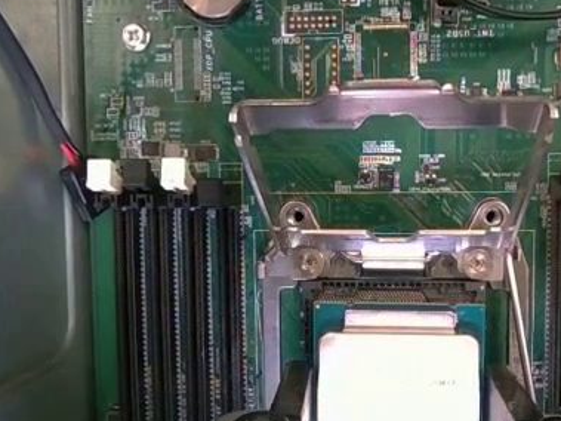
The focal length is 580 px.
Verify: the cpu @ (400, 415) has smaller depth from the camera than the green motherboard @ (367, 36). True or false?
True.
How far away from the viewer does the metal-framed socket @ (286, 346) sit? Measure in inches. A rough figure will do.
7 inches.
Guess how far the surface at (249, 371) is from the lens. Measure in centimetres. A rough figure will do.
17 centimetres.
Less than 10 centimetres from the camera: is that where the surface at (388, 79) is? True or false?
False.
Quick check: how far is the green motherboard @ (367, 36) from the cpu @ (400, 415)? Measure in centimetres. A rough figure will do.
10 centimetres.
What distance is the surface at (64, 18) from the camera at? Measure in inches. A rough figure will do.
7 inches.
